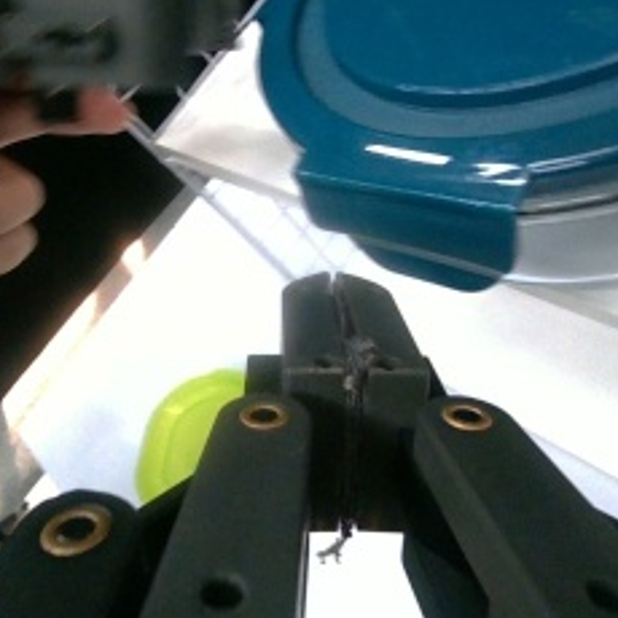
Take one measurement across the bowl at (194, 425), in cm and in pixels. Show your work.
Actual size ≈ 9.4 cm
Edges: (140, 494), (219, 369)
Size in the image = √((219 − 140)² + (494 − 369)²) = 148 px
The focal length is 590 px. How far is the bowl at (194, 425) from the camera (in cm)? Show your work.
Depth = focal length × actual size ÷ size in the image = 590 × 9.4 ÷ 148 = 37.5 cm
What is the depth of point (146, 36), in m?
0.14
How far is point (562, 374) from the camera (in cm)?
32.2
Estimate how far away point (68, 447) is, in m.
0.52
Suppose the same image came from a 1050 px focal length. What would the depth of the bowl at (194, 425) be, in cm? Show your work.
Depth = focal length × actual size ÷ size in the image = 1050 × 9.4 ÷ 148 = 66.7 cm
